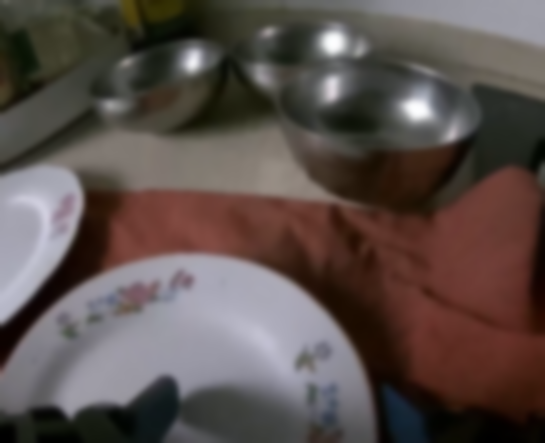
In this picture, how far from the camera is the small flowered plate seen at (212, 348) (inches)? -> 6.7 inches.
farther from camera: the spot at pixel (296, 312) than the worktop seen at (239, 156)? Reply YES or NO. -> NO.
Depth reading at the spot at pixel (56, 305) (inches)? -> 7.3 inches.
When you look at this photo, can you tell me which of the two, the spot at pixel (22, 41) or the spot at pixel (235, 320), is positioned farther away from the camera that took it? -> The spot at pixel (22, 41).
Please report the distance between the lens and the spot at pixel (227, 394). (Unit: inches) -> 6.1 inches.
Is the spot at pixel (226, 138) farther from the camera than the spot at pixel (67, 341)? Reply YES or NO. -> YES.
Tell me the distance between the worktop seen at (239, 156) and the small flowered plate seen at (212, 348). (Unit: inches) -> 5.9 inches.
